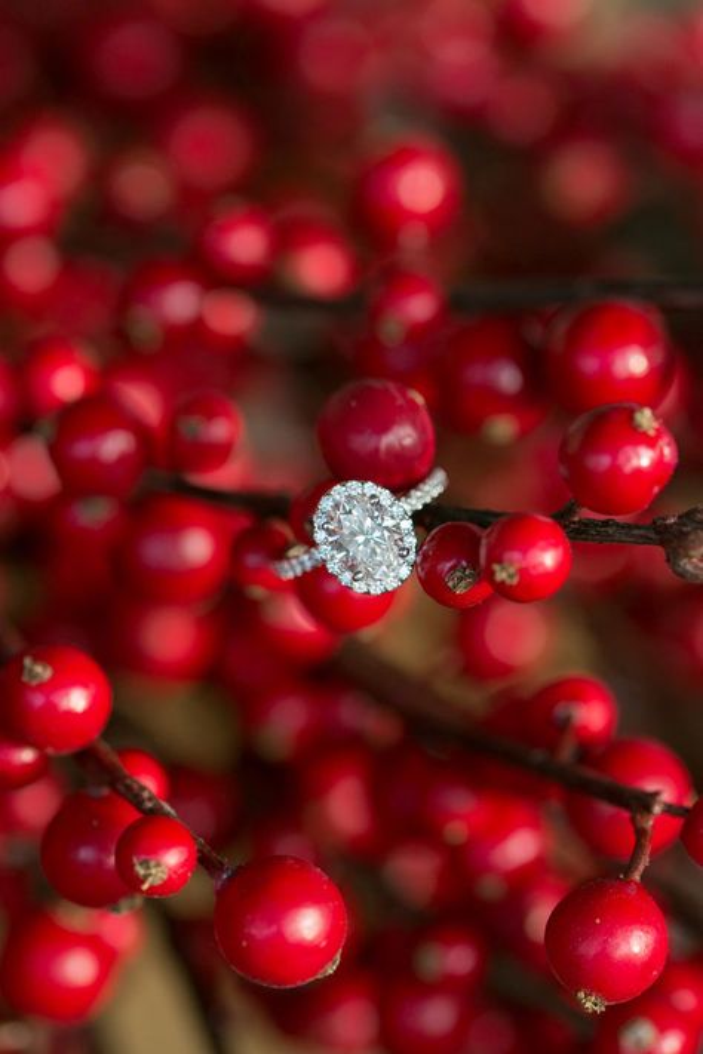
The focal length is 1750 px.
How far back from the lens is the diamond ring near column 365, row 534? Approx. 13.2 centimetres
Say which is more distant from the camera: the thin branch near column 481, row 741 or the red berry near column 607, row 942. The thin branch
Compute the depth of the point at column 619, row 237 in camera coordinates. Approx. 23.2 centimetres
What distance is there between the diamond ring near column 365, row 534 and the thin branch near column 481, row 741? Approx. 4.1 centimetres
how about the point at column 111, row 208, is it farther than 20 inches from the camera No
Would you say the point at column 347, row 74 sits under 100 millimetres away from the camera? No
